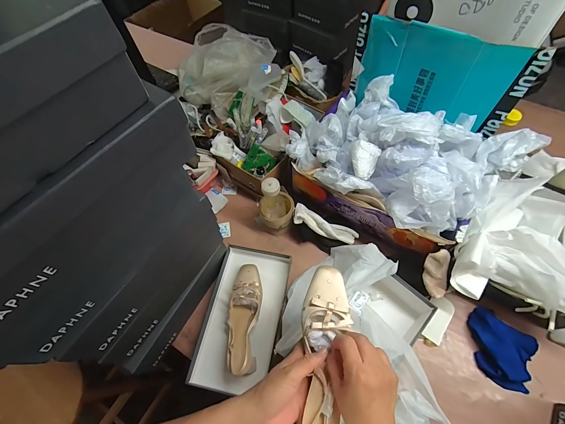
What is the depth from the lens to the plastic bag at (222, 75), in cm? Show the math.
Edges: (267, 38), (221, 120)
Physical span parallel to the image plane ≈ 28.0 cm
Span in the image = √((267 - 221)² + (120 - 38)²) = 94 px
Focal length ≈ 270 px
Distance from the camera = focal length × physical span / span in the image = 270 × 28.0 / 94 = 80.4 cm
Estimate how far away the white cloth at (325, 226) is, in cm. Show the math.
Edges: (294, 211), (354, 242)
Physical span parallel to the image plane ≈ 16.6 cm
Span in the image = √((354 - 294)² + (242 - 211)²) = 68 px
Distance from the camera = focal length × physical span / span in the image = 270 × 16.6 / 68 = 65.9 cm
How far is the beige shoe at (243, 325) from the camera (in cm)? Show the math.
Edges: (248, 263), (238, 376)
Physical span parallel to the image plane ≈ 24.6 cm
Span in the image = √((248 - 238)² + (376 - 263)²) = 113 px
Distance from the camera = focal length × physical span / span in the image = 270 × 24.6 / 113 = 58.8 cm
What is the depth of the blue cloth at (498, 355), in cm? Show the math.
Edges: (474, 308), (528, 393)
Physical span parallel to the image plane ≈ 20.8 cm
Span in the image = √((528 - 474)² + (393 - 308)²) = 101 px
Distance from the camera = focal length × physical span / span in the image = 270 × 20.8 / 101 = 55.6 cm
